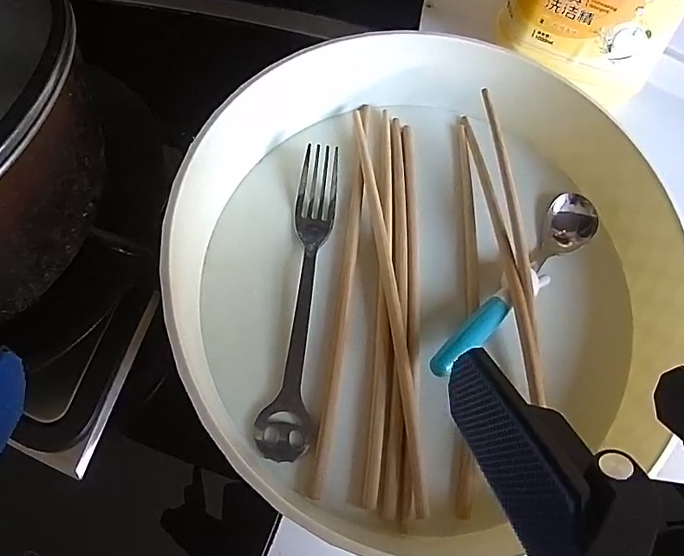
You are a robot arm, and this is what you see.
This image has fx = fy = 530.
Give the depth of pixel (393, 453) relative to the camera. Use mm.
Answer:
251 mm.
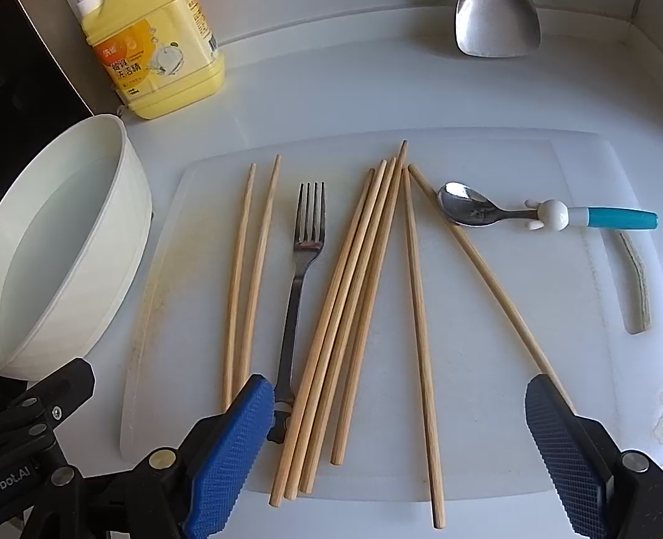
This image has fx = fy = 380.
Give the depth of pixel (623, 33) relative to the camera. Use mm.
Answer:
333 mm.
